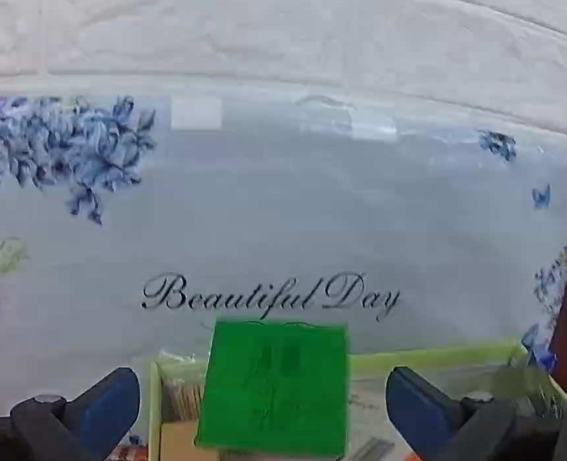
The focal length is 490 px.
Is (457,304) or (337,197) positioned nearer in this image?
(337,197)

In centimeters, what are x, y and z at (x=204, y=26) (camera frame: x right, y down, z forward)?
(-4.7, -12.6, 28.1)

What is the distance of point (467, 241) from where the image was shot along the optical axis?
325mm

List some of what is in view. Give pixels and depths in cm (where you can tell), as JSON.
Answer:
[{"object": "light green box", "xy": [453, 356], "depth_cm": 34.0}, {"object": "green flat packet", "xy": [276, 386]}]

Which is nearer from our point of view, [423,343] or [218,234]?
[218,234]

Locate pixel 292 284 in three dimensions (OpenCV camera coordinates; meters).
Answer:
(0.006, 0.035, 0.315)

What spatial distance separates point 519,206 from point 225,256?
209mm

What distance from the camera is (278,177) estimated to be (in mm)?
293

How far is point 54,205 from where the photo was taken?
0.907ft

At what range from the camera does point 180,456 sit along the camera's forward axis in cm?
22.5

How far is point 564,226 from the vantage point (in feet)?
1.099

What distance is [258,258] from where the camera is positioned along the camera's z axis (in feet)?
1.007

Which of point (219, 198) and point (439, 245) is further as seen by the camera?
point (439, 245)

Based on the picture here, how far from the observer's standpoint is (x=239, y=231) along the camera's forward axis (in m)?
0.299

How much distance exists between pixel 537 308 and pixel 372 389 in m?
0.153

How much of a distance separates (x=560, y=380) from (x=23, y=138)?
476 mm

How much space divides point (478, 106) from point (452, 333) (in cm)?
16.6

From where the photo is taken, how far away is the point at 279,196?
297 mm
